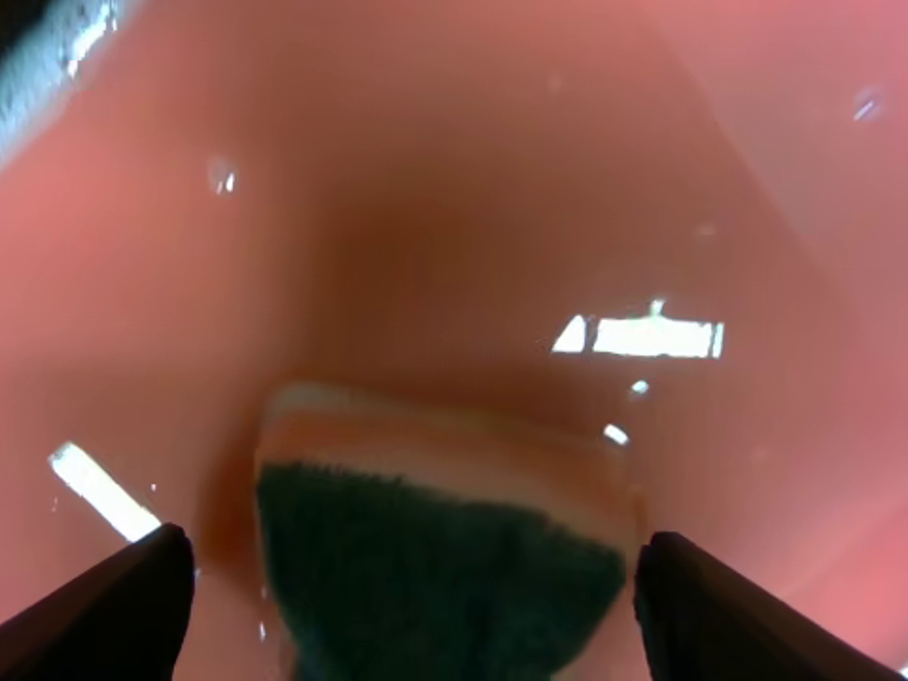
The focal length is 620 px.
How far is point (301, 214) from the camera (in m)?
0.09
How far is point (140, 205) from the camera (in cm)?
9.1
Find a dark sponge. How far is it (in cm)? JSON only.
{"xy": [441, 587], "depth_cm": 7.7}
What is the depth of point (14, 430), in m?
0.10
